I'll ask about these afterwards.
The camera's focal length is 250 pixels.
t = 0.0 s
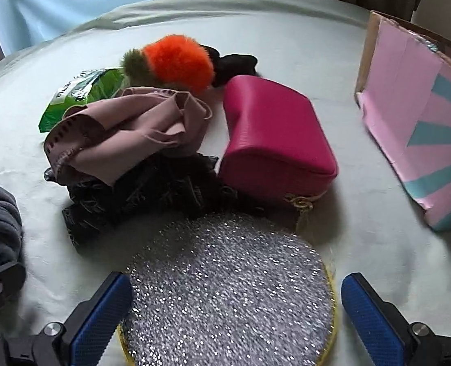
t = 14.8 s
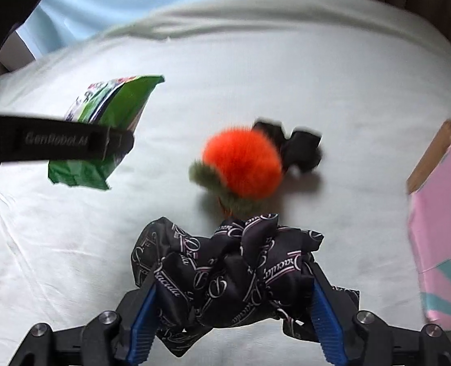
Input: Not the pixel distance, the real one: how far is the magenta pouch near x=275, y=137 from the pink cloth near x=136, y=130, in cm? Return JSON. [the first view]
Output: {"answer_cm": 6.6}
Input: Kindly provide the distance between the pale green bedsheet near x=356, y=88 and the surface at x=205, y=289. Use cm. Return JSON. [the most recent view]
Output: {"answer_cm": 33.6}
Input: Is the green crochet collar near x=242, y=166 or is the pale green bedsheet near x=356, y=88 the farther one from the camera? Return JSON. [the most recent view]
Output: {"answer": "pale green bedsheet"}
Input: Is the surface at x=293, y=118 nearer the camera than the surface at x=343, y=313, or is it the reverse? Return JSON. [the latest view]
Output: {"answer": "surface at x=343, y=313"}
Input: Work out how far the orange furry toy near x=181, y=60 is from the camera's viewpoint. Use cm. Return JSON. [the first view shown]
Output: {"answer_cm": 18.5}
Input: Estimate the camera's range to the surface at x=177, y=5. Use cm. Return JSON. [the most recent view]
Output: {"answer_cm": 47.2}
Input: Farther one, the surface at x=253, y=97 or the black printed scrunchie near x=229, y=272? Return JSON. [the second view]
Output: {"answer": "surface at x=253, y=97"}
